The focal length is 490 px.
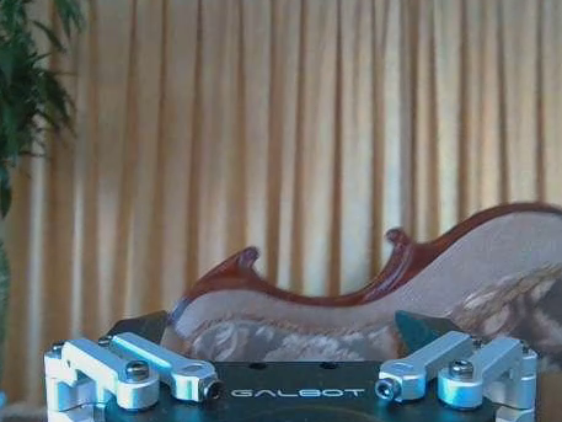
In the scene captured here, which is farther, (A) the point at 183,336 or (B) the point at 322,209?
(B) the point at 322,209

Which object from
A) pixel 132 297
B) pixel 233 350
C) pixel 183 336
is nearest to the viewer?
pixel 233 350

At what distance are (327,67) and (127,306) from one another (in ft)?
5.067

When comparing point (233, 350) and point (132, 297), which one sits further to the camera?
point (132, 297)

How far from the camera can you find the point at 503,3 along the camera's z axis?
8.145ft

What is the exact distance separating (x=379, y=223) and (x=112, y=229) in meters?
1.304

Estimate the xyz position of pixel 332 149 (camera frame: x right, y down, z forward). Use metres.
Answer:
(0.251, -0.303, 2.399)

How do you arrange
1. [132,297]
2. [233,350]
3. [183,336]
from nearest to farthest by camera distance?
1. [233,350]
2. [183,336]
3. [132,297]

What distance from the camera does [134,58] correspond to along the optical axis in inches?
92.35

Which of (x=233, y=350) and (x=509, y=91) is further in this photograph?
(x=509, y=91)

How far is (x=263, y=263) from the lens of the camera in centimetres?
236.0

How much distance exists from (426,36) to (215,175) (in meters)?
1.265

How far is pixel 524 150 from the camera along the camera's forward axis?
2.478 m

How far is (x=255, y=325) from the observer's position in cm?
160.2

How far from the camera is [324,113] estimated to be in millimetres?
2400

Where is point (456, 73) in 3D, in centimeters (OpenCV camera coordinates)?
(87.6, -69.0, 245.3)

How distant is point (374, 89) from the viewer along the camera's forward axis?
240.1cm

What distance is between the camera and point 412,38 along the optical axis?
2448 millimetres

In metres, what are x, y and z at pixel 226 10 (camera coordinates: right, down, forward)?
(-0.270, -0.994, 2.378)

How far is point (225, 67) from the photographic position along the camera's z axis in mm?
2375

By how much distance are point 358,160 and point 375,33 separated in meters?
0.636

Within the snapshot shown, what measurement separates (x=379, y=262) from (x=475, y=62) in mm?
1122

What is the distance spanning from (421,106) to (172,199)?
1.321m
